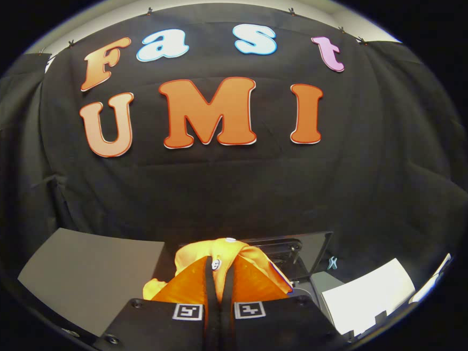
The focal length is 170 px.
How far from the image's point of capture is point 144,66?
1.683ft

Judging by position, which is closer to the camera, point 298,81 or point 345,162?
point 298,81

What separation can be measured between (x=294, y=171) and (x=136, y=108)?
769 millimetres

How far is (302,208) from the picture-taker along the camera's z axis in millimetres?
833

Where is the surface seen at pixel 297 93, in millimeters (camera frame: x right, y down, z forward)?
(296, -429, 664)

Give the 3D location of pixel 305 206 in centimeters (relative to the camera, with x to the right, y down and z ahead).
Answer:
(37.6, 18.4, 83.4)

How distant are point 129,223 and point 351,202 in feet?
4.273

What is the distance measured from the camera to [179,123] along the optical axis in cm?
63.3

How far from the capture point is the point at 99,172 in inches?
25.51

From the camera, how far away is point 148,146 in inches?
25.38

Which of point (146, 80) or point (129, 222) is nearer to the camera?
point (146, 80)

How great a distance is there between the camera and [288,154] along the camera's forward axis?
74.3 cm

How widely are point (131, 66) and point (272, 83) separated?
0.630 meters

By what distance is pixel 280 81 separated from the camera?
0.631m

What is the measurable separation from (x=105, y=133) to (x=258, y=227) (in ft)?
2.944

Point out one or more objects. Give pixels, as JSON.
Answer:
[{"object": "washing machine", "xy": [300, 254]}]

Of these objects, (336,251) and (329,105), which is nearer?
(329,105)

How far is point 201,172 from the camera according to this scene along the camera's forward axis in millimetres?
714
